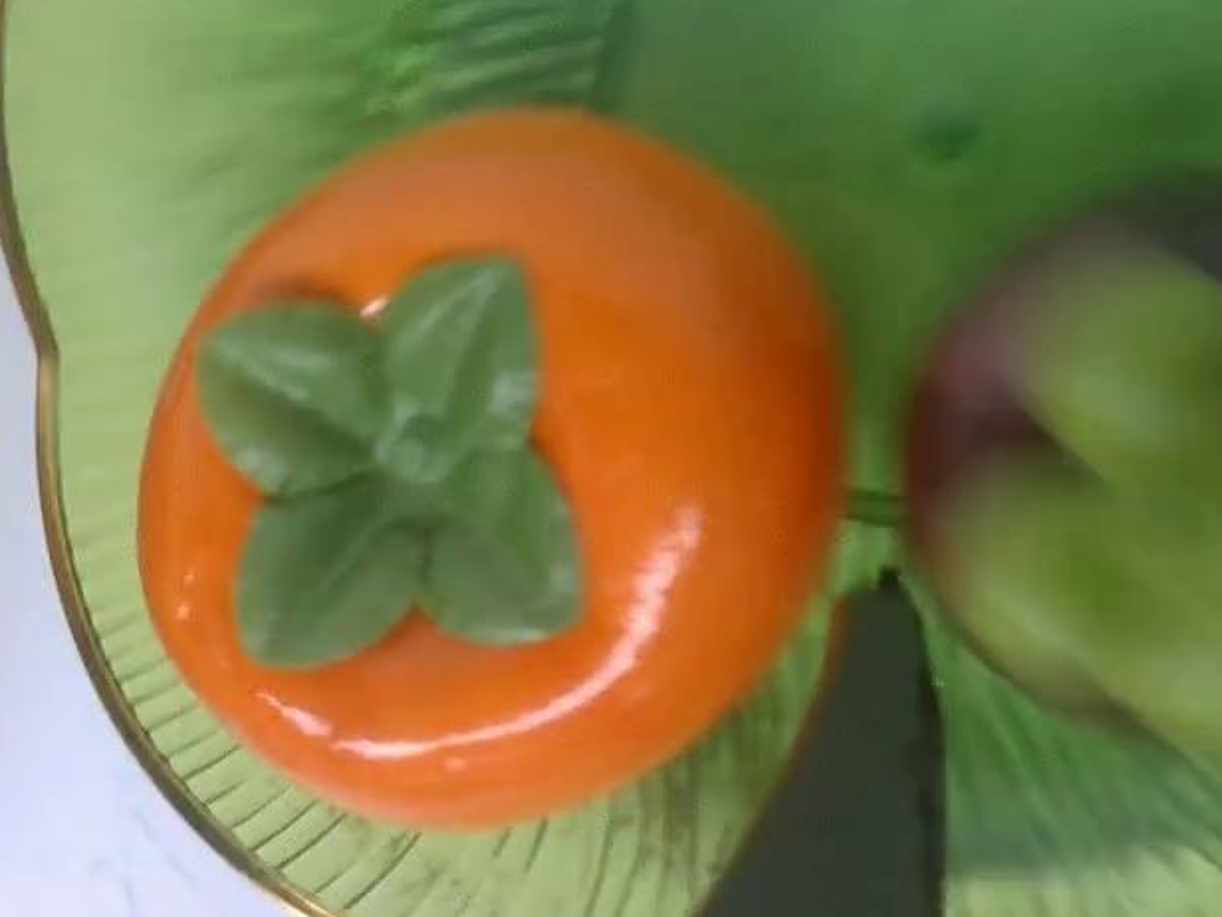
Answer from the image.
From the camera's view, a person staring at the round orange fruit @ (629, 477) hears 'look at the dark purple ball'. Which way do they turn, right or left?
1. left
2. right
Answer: 2
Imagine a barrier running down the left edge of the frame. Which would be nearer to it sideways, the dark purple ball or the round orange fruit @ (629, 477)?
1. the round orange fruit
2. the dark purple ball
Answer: 1
